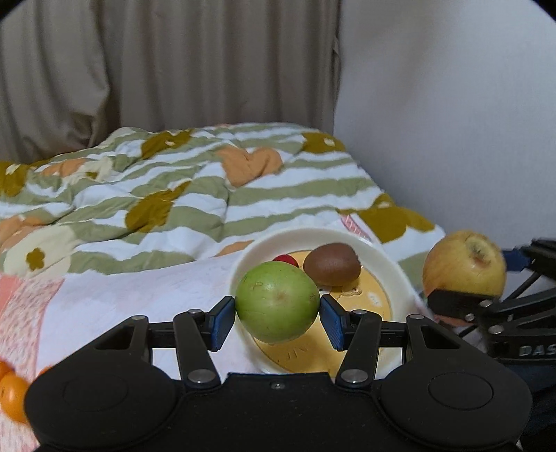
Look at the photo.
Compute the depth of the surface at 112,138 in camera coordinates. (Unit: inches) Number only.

36.8

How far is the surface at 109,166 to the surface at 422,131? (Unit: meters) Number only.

1.116

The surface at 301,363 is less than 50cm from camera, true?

yes

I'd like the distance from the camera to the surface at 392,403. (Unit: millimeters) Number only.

48

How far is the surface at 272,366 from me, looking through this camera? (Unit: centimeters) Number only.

19.8

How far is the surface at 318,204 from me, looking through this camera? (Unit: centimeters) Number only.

69.9

